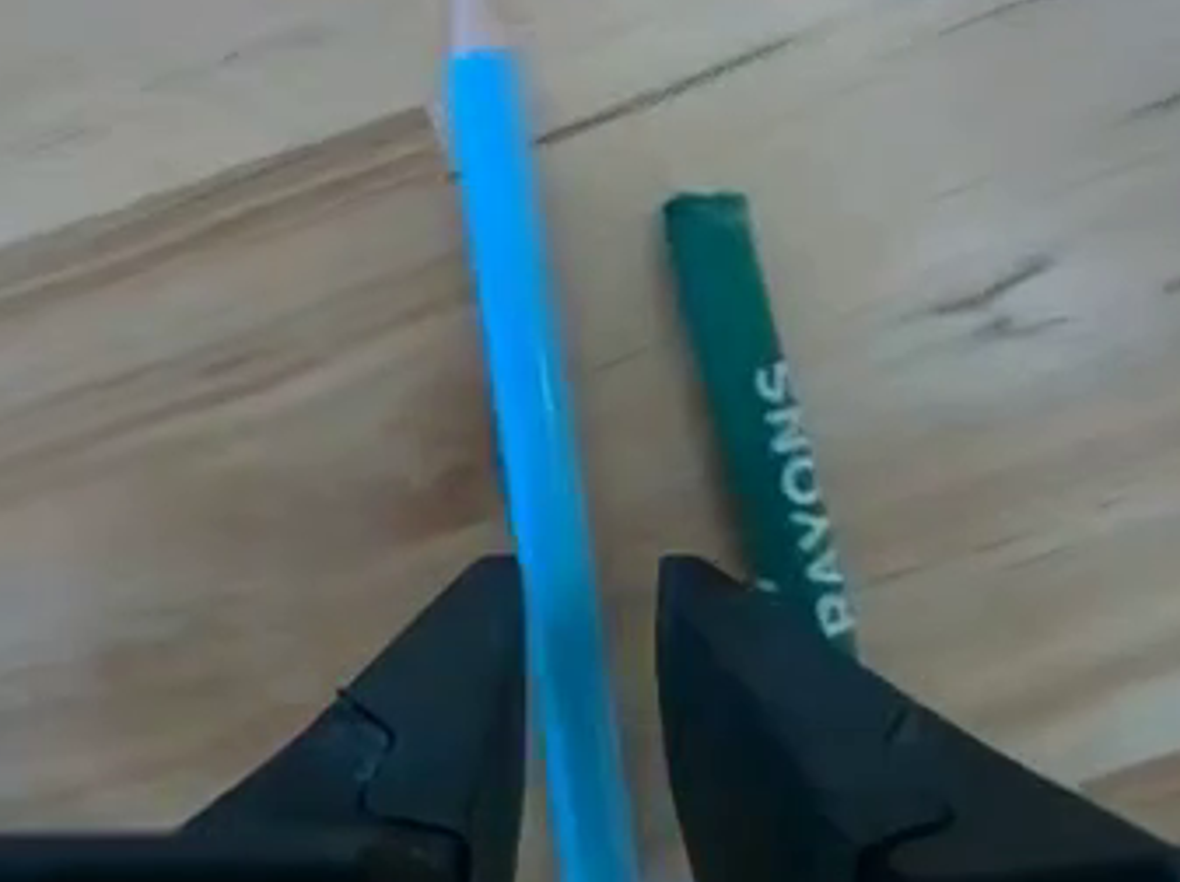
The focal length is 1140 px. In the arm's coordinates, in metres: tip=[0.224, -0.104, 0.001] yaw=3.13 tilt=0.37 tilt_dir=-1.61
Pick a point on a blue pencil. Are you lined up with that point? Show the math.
Blue pencil: at (526, 379)
Spot straight below the gripper: (592, 601)
Error right in the picture ≈ -0.007 m
Error up in the picture ≈ 0.024 m
Picture right, in the arm's axes = (cos(yaw), sin(yaw)) = (cos(3.13), sin(3.13)) = (-1.000, 0.012)
Picture up, in the arm's axes = (-sin(yaw), cos(yaw)) = (-0.012, -1.000)
Move = error right × picture right + error up × picture up = -0.007 × (-1.000, 0.012) + 0.024 × (-0.012, -1.000) = (0.007, -0.024) m
Goal = tip + move = (0.224, -0.104) + (0.007, -0.024) = (0.231, -0.128) m
Distance to move = √(0.007² + (-0.024)²) = 0.025 m
Lined up (within 0.02 m)? 0.025 ≥ 0.02, so no
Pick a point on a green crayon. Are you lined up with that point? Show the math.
Green crayon: at (761, 446)
Spot straight below the gripper: (592, 601)
Error right in the picture ≈ 0.018 m
Error up in the picture ≈ 0.016 m
Picture right, in the arm's axes = (cos(yaw), sin(yaw)) = (cos(3.13), sin(3.13)) = (-1.000, 0.012)
Picture up, in the arm's axes = (-sin(yaw), cos(yaw)) = (-0.012, -1.000)
Move = error right × picture right + error up × picture up = 0.018 × (-1.000, 0.012) + 0.016 × (-0.012, -1.000) = (-0.018, -0.016) m
Goal = tip + move = (0.224, -0.104) + (-0.018, -0.016) = (0.206, -0.120) m
Distance to move = √((-0.018)² + (-0.016)²) = 0.024 m
Lined up (within 0.02 m)? 0.024 ≥ 0.02, so no
